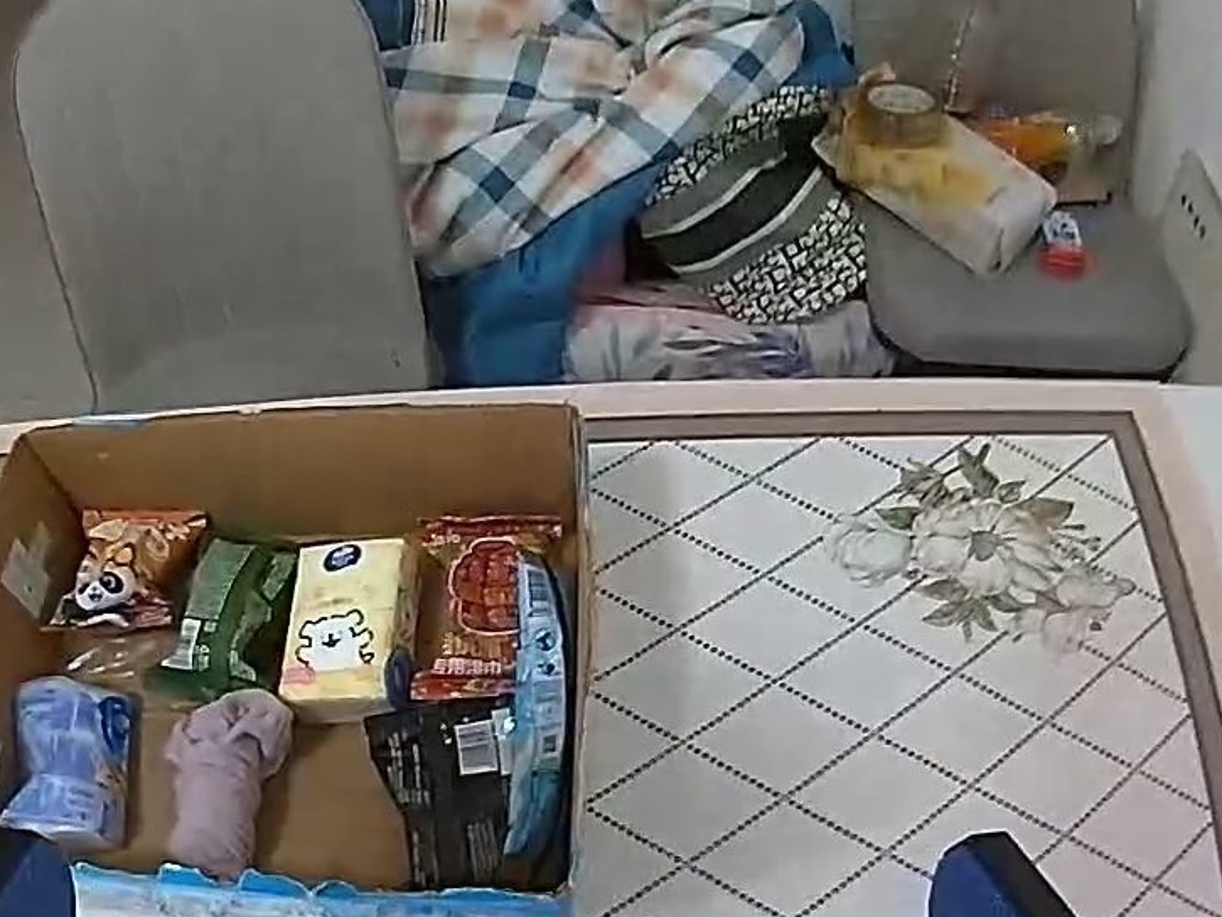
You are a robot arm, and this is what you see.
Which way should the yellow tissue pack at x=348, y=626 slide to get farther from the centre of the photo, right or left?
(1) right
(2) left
(2)
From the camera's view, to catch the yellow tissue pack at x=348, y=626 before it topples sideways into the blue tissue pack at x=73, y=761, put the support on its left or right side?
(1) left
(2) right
(1)
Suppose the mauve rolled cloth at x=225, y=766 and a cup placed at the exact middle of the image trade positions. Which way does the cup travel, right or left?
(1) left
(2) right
(1)
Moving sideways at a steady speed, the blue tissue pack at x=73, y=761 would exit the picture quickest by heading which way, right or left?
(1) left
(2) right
(1)
